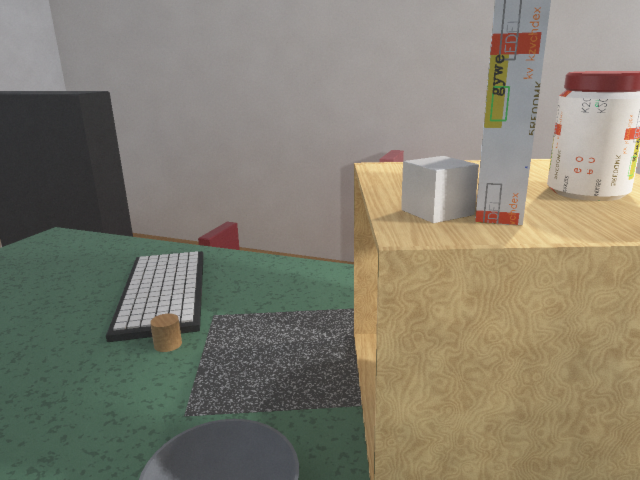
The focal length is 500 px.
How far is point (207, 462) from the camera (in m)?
0.480
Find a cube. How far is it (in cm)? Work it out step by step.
Location: (439, 188)
Endpoints: (402, 188), (476, 190)
Size in pixels = √((476 − 402)² + (190 − 188)²) = 74 px
Physical size ≈ 6.1 cm
Distance = focal length × physical size / size in pixels = 500 × 6.1 / 74 = 41.2 cm
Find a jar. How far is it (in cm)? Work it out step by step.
Location: (596, 136)
Endpoints: (588, 200), (606, 71)
Size in pixels = √((606 − 588)² + (200 − 71)²) = 130 px
Physical size ≈ 10.9 cm
Distance = focal length × physical size / size in pixels = 500 × 10.9 / 130 = 41.9 cm
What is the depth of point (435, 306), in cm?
35.6
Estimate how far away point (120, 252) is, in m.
1.043
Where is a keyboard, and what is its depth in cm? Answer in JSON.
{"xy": [159, 295], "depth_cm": 81.5}
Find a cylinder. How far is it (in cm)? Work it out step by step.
Location: (166, 332)
Endpoints: (163, 314), (169, 350)
Size in pixels = √((169 − 163)² + (350 − 314)²) = 36 px
Physical size ≈ 5.1 cm
Distance = focal length × physical size / size in pixels = 500 × 5.1 / 36 = 70.8 cm
